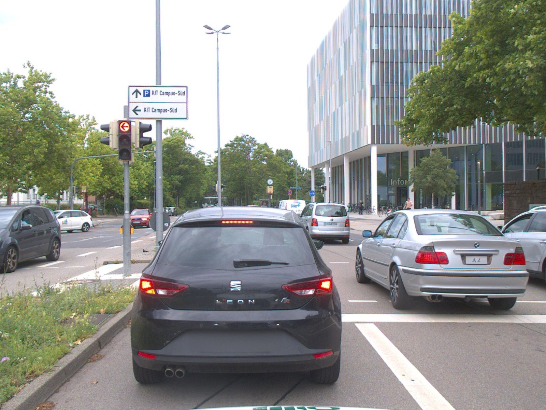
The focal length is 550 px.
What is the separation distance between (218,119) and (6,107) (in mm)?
17203

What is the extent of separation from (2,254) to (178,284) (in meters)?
11.3

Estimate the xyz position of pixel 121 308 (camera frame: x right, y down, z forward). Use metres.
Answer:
(-1.96, 1.27, 7.13)

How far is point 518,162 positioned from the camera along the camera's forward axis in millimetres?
64576

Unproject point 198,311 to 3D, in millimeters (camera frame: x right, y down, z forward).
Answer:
(-538, 726, 3961)

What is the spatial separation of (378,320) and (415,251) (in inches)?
40.4

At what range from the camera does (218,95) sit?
42.3 metres

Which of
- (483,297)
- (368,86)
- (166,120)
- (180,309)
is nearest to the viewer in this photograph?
(180,309)

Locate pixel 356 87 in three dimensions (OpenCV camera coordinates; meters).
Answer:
(10.89, -14.54, 71.56)

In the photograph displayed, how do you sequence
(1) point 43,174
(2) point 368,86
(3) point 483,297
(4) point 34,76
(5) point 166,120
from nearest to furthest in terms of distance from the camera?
1. (3) point 483,297
2. (5) point 166,120
3. (4) point 34,76
4. (1) point 43,174
5. (2) point 368,86

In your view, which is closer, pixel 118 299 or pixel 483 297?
pixel 483 297

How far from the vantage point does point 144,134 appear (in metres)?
11.8

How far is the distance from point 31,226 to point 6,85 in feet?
107

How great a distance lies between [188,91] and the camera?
52.3 feet

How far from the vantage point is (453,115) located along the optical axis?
20.8m

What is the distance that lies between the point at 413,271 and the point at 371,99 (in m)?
61.5

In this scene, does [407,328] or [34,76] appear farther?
[34,76]

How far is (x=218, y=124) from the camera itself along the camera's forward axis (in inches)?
1665

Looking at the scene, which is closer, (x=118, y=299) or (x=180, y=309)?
(x=180, y=309)

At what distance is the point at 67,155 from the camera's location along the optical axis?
43532mm

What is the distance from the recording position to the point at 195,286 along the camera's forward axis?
3.99 m

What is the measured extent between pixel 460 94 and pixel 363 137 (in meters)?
47.3

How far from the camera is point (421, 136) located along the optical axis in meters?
22.0
